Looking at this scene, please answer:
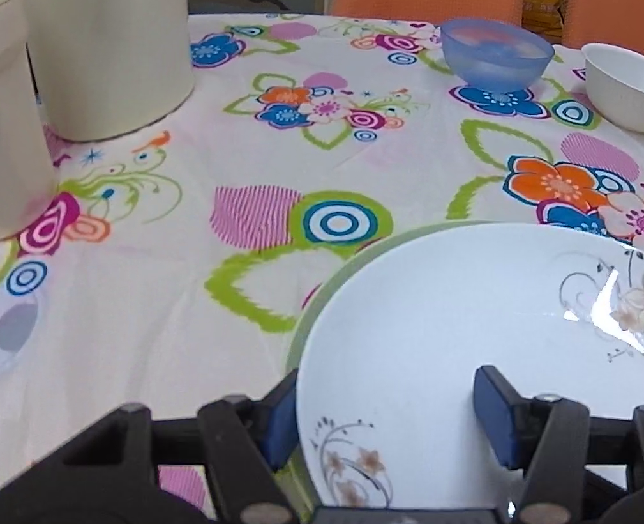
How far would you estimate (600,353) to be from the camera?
0.522ft

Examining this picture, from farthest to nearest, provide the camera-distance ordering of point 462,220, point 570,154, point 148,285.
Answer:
point 570,154 > point 462,220 > point 148,285

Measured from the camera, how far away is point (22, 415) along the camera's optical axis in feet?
0.554

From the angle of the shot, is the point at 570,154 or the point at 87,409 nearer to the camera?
the point at 87,409

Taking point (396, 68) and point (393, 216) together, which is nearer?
point (393, 216)

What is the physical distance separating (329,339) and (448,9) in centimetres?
85.7

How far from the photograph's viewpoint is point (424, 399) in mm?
149

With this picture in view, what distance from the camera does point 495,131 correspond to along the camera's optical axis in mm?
318

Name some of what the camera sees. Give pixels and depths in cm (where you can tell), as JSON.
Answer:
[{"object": "desk", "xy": [151, 234], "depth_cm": 24.5}, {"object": "translucent blue bowl", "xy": [497, 50]}, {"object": "white bowl", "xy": [639, 93], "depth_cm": 29.1}, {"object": "large white floral plate", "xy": [457, 336], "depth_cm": 16.4}]

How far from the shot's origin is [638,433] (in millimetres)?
73

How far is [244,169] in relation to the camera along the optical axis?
28.4cm

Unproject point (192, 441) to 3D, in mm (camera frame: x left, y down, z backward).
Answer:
(29, 38, -94)

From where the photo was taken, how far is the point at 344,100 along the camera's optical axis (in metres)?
0.343

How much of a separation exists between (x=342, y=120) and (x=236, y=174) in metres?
0.089

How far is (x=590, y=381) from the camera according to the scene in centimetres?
15.2

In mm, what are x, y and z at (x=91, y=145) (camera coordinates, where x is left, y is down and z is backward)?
(171, -82, -311)

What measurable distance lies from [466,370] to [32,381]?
7.25 inches

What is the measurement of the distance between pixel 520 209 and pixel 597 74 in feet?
0.562
